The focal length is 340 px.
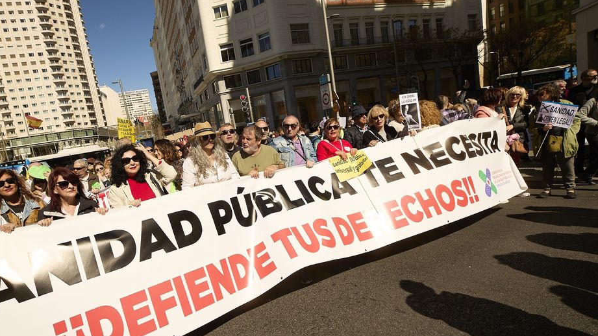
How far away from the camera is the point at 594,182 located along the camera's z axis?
670 centimetres

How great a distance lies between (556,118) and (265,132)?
214 inches

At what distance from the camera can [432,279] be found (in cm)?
371

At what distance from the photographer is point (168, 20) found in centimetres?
6259

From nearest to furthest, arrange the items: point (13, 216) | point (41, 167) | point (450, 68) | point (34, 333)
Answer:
point (34, 333), point (13, 216), point (41, 167), point (450, 68)

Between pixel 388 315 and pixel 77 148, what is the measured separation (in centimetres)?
8043

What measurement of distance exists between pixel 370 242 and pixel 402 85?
38893 mm

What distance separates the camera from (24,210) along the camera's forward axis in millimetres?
3979

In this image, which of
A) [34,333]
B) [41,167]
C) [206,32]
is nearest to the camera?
[34,333]

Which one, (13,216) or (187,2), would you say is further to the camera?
(187,2)

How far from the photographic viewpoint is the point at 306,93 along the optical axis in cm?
3558

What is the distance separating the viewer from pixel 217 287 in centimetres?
321

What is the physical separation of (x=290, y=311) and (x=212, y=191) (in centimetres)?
142

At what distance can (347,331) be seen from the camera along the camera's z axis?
9.90ft

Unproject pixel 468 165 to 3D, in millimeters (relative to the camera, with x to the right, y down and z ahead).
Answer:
(2347, -39, 5161)

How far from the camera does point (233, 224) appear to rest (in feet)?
11.5

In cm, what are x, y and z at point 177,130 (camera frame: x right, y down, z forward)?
(-2771, -862, 7517)

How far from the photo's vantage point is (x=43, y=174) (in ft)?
15.4

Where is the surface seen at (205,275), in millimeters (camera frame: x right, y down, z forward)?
(-895, 1010, 3187)

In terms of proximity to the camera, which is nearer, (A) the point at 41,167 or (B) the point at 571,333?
(B) the point at 571,333

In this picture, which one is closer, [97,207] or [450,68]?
[97,207]

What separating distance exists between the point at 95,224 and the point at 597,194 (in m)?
7.15

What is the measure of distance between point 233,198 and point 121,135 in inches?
585
